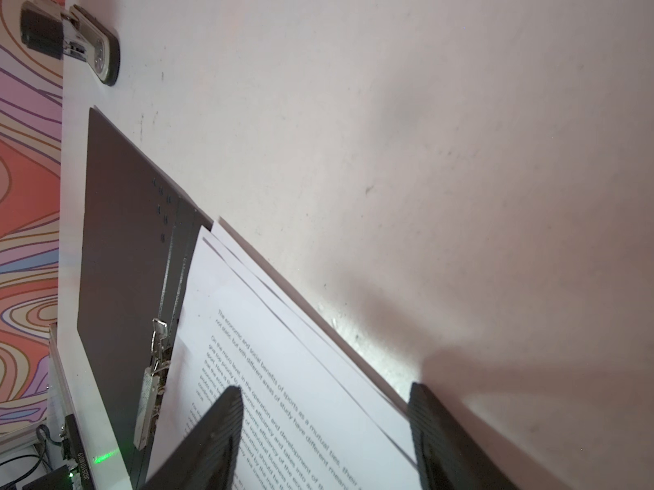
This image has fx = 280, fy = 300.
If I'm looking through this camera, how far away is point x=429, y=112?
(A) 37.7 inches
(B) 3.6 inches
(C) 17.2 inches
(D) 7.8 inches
B
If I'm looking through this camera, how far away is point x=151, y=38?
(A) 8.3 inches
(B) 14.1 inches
A
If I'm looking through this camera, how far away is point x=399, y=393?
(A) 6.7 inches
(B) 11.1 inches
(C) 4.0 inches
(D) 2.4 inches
C
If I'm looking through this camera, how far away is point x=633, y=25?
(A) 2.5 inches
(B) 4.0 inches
A
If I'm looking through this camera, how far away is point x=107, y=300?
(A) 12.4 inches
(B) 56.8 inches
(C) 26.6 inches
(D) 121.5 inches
A
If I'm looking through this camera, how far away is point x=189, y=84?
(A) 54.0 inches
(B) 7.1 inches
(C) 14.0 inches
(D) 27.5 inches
B
